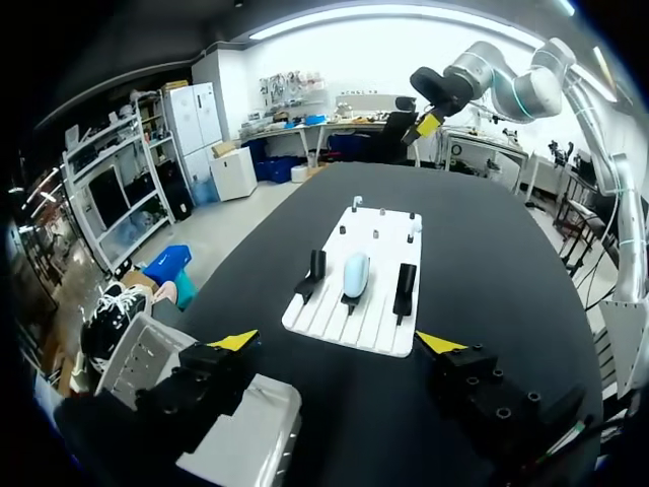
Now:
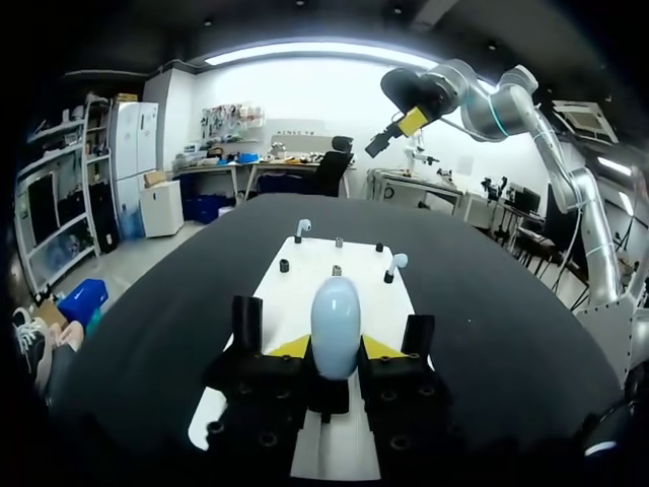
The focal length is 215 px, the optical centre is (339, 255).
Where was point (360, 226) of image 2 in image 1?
[406, 196]
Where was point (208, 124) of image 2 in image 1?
[268, 92]
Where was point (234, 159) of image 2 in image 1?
[301, 122]
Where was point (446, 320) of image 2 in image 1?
[443, 274]
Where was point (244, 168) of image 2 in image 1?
[313, 129]
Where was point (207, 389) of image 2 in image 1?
[296, 295]
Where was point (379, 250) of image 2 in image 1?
[412, 217]
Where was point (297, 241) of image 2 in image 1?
[353, 211]
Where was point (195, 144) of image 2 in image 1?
[259, 111]
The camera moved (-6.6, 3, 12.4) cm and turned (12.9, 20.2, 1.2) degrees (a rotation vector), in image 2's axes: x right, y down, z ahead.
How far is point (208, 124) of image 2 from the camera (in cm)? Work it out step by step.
In image 1: (268, 92)
Lens distortion: too large to triangulate
Estimated depth ≈ 245.8 cm
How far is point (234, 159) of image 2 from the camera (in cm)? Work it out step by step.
In image 1: (301, 122)
Lens distortion: too large to triangulate
Estimated depth ≈ 256.0 cm
